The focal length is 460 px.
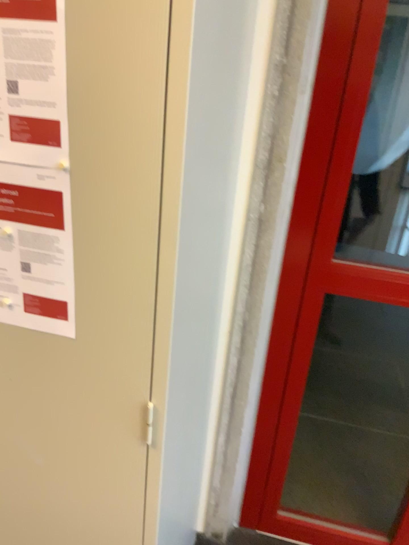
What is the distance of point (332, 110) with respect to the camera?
1.12 m

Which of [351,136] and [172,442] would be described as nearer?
[172,442]

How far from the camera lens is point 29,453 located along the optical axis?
0.96 meters

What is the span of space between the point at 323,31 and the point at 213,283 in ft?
2.12

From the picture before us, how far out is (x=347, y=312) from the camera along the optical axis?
347 cm

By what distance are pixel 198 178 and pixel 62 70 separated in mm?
264

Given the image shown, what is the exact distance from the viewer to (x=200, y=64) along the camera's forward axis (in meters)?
0.64

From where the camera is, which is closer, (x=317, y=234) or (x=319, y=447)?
(x=317, y=234)

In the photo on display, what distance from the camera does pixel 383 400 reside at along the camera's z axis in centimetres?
253

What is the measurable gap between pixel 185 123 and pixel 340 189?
652mm

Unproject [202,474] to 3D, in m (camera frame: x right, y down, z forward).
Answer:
(0.00, 0.69, 1.52)

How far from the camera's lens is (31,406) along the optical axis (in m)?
0.91

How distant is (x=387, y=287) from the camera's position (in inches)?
49.7

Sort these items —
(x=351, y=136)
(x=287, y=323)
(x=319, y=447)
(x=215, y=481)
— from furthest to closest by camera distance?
(x=319, y=447) → (x=215, y=481) → (x=287, y=323) → (x=351, y=136)

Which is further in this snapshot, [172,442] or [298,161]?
[298,161]

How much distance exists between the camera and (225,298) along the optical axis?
1267mm

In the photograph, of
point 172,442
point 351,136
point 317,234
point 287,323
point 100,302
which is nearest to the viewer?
point 100,302

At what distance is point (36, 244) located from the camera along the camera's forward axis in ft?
2.50

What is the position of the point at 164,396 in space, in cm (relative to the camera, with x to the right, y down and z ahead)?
(-7, 23, 82)

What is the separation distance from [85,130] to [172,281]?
26 cm

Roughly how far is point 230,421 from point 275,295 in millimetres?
444

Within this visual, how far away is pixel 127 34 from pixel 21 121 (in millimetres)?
214

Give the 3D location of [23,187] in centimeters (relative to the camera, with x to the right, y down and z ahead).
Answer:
(-29, -13, 73)
